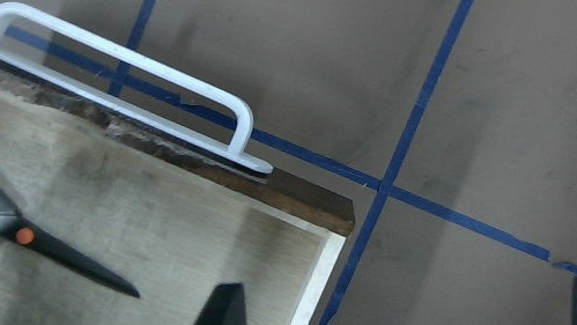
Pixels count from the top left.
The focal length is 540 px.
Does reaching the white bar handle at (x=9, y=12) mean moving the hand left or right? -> Confirmed: left.
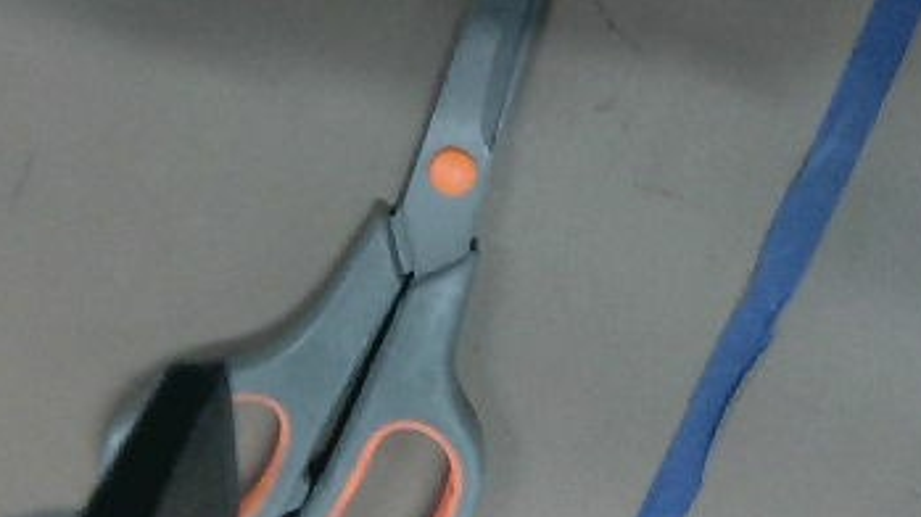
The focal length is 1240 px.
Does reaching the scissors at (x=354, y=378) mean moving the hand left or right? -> Confirmed: left.
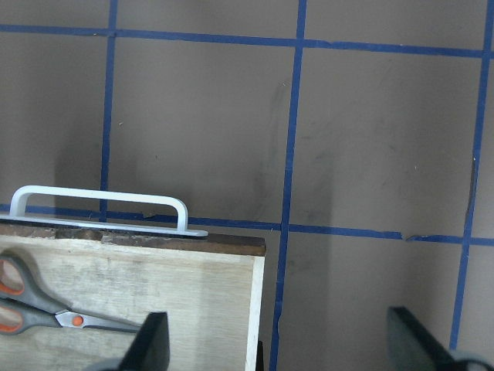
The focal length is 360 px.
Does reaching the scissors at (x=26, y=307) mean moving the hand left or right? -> Confirmed: left.
